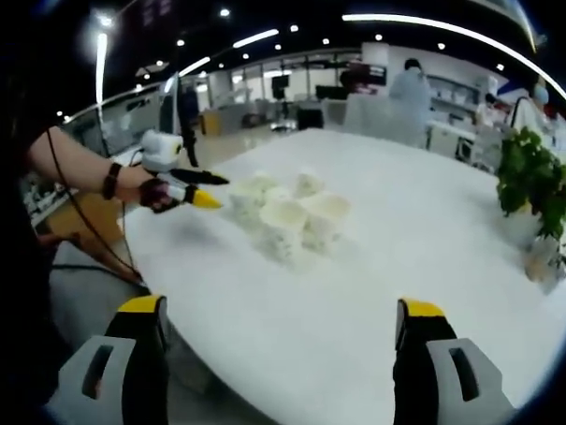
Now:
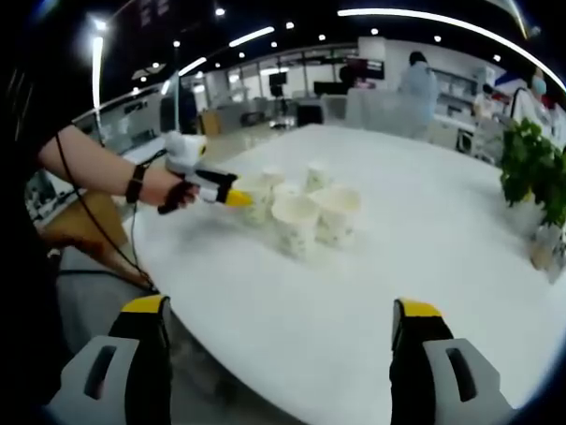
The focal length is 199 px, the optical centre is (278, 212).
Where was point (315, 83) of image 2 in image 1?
[317, 87]
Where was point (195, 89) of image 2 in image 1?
[197, 88]
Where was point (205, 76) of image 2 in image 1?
[208, 76]
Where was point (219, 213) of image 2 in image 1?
[211, 215]
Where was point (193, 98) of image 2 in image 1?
[195, 98]
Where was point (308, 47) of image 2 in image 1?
[311, 50]
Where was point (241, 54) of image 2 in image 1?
[245, 56]
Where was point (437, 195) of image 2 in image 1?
[431, 203]
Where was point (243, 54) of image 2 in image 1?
[247, 56]
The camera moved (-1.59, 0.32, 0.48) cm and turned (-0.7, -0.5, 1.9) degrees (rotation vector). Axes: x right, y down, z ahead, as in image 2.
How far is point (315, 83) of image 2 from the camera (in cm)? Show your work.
In image 1: (317, 87)
Lens distortion: too large to triangulate
Estimated depth ≈ 420.7 cm
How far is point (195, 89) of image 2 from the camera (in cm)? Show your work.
In image 1: (197, 88)
Lens distortion: too large to triangulate
Estimated depth ≈ 451.1 cm
